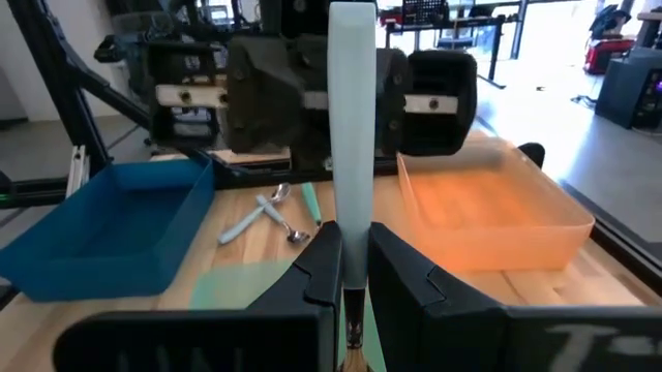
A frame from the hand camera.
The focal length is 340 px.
Order the teal-handled spoon at pixel (311, 200) and pixel (609, 166) by distance to the camera: which is closest?
a. the teal-handled spoon at pixel (311, 200)
b. pixel (609, 166)
=> a
What's the straight distance from the teal-handled spoon at pixel (311, 200) over to pixel (117, 287)?
a. 189mm
b. 277mm
=> b
From the camera, how far is pixel (386, 122)?
a. 414mm
b. 273mm
c. 180mm
=> c
If I'm looking through this camera, how far away is pixel (117, 287)?
a. 195mm
b. 744mm
c. 381mm
d. 1455mm
=> c
What depth would a depth sensor at the camera report for pixel (31, 24)?
a. 770mm
b. 466mm
=> b
